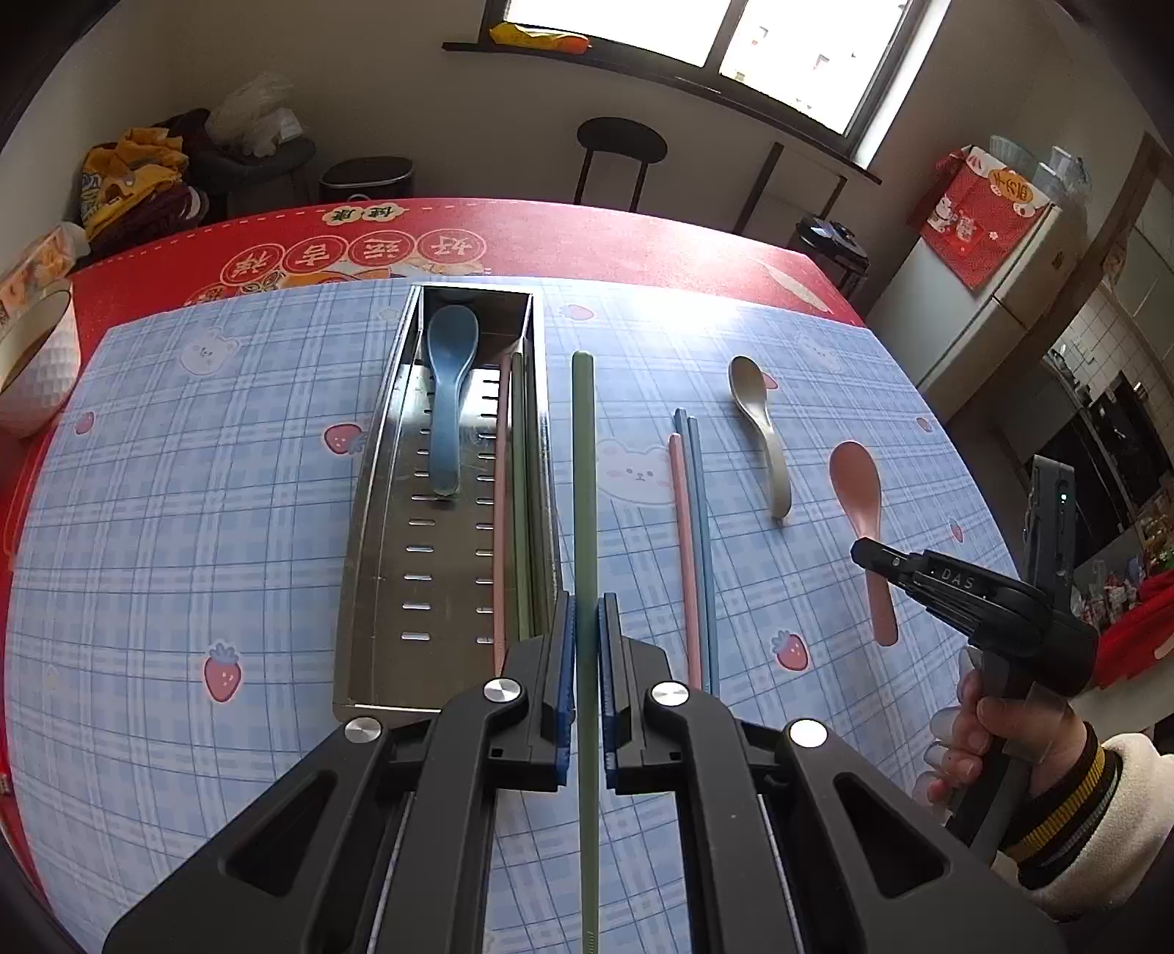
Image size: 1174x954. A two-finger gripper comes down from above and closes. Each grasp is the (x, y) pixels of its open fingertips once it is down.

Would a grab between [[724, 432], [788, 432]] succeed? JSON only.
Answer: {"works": true}

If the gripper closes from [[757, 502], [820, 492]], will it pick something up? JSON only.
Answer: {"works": false, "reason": "off_balance"}

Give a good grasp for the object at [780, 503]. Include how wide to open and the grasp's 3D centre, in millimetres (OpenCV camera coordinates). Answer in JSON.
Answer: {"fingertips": [[722, 417], [781, 431]], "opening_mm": 58, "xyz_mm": [136, -51, 342]}

